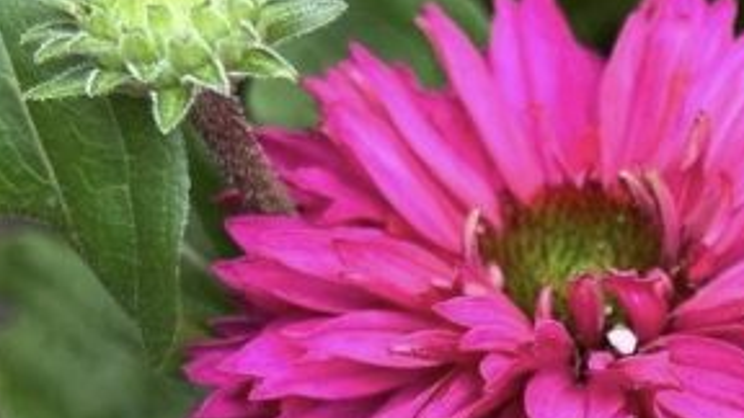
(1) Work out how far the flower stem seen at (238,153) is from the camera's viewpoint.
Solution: about 33.0 centimeters
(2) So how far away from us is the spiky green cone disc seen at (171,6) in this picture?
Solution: about 31.0 centimeters
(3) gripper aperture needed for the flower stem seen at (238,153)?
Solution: about 0.5 centimeters
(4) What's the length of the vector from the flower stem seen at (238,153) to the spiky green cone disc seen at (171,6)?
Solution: about 2.3 centimeters
